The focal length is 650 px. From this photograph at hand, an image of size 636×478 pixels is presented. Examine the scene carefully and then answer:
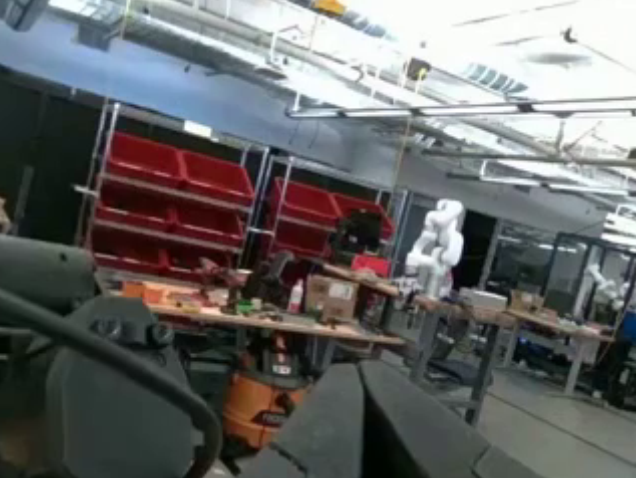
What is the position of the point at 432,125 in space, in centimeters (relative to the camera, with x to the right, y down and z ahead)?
(100.9, -99.8, 585.2)

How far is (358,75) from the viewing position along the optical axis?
526.7cm

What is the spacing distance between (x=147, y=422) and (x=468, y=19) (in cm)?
490.6

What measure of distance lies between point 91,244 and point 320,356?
1727 mm

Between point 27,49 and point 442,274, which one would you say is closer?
point 442,274

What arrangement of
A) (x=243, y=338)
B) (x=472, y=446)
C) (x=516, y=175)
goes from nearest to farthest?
(x=472, y=446) → (x=243, y=338) → (x=516, y=175)

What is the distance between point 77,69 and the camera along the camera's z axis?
514.6cm

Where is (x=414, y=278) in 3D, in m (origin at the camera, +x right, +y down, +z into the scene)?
(0.542, 0.226, 3.682)

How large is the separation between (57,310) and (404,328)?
356.3cm

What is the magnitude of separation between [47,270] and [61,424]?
11.3 cm

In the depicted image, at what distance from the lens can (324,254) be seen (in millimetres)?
4985

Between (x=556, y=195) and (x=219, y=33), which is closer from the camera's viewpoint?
(x=219, y=33)

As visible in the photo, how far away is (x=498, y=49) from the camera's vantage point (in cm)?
497.0

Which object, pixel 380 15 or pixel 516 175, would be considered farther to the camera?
pixel 516 175

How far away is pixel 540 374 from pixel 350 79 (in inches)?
148.62

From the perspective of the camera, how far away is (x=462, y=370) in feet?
15.026

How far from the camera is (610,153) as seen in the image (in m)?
5.832

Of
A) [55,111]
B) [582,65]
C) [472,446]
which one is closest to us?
[472,446]

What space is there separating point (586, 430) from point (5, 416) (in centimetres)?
566.1

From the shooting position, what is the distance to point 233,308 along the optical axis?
3277 millimetres

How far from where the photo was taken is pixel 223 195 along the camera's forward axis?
14.899 ft

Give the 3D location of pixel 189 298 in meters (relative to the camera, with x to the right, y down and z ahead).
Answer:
(-0.647, 0.300, 3.216)

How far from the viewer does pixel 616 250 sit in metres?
6.168
